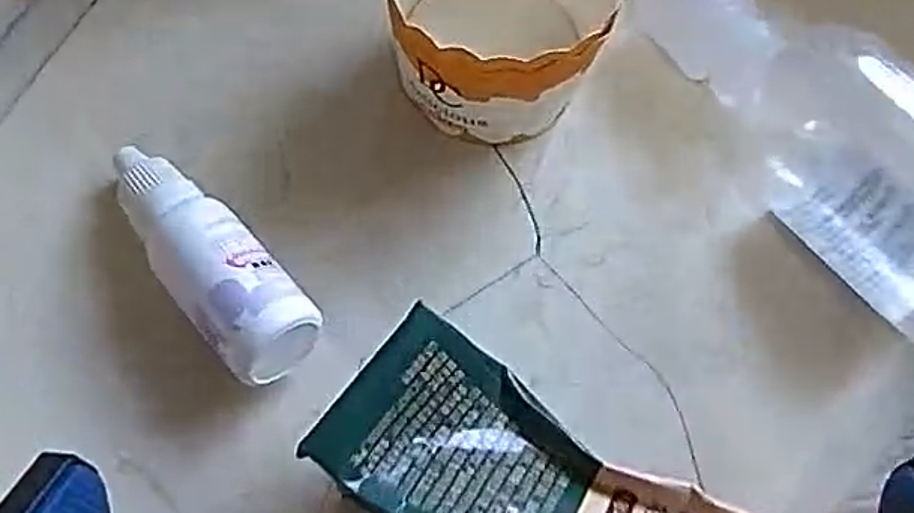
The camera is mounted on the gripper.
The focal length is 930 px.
**Question:** how far away is the small white bottle at (215,266) from the camera in this shot
Options: 0.12 m | 0.20 m
**Answer:** 0.20 m

**Question:** Does the small white bottle at (215,266) have a width larger than 0.05 m?
Options: No | Yes
**Answer:** No

